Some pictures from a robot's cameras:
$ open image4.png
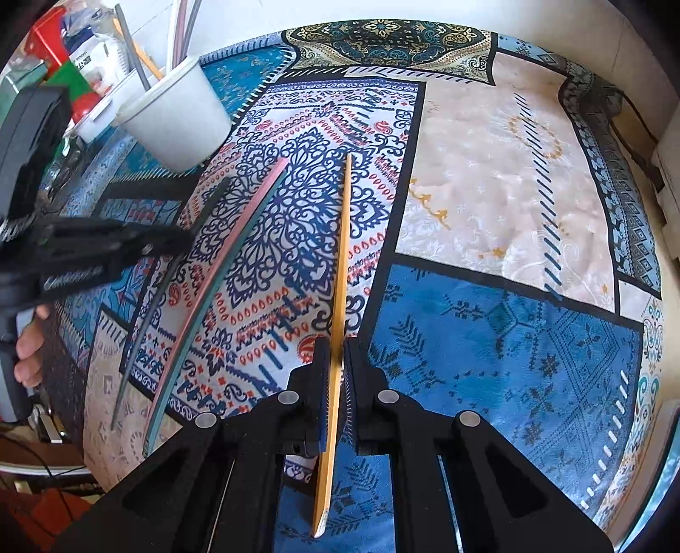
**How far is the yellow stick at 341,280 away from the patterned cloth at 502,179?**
Roughly 13 cm

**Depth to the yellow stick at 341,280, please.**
Roughly 14 cm

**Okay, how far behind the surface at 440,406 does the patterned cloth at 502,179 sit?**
Roughly 3 cm

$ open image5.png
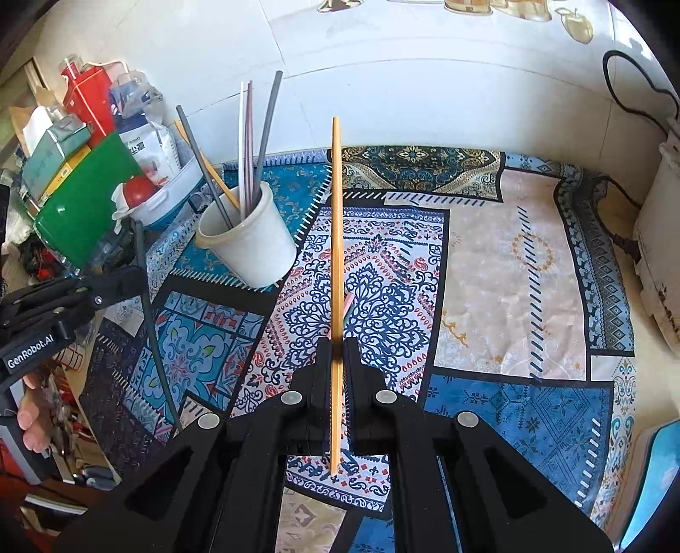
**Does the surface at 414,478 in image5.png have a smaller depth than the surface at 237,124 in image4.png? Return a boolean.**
True

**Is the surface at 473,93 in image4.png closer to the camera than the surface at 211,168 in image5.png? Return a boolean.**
True

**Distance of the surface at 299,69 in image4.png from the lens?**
Roughly 24 cm

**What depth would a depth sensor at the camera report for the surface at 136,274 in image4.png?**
Roughly 18 cm

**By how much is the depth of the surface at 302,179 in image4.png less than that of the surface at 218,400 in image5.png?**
7 cm

